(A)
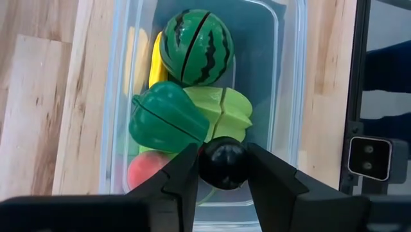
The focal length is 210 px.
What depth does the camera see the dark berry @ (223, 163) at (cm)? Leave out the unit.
9.5
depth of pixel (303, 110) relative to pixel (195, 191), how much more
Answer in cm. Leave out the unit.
16.1
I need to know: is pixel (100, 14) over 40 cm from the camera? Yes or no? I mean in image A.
no
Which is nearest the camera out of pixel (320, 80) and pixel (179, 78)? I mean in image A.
pixel (179, 78)
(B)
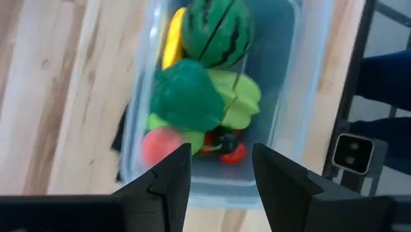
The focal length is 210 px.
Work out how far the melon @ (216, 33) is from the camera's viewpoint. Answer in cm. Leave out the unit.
15.5
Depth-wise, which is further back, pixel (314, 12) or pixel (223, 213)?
pixel (223, 213)
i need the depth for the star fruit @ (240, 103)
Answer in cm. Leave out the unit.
18.2
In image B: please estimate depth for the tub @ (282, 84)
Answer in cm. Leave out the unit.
17.7
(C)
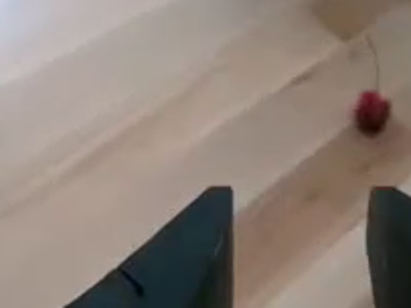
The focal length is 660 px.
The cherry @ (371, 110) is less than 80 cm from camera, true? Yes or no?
yes
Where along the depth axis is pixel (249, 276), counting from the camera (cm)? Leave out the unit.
32.0
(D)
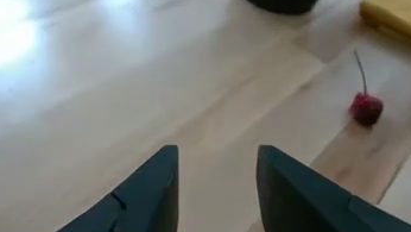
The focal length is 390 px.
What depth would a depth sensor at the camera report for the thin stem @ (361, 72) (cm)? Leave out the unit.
32.6
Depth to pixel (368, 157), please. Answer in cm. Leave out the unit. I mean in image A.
22.8
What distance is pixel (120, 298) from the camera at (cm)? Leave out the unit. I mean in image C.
6.9
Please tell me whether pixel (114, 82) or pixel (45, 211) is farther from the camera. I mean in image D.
pixel (114, 82)
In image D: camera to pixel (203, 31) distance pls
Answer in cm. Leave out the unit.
32.5
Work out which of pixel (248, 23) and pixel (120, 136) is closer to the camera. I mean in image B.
pixel (248, 23)
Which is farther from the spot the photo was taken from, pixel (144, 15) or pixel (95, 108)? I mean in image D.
pixel (144, 15)
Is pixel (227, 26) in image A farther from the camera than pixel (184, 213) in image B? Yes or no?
yes
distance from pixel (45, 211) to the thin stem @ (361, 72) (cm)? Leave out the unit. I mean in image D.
26.4
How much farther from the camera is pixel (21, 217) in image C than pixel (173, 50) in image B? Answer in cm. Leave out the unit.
13.1
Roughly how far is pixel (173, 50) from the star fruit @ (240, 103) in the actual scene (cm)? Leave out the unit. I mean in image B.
7.8
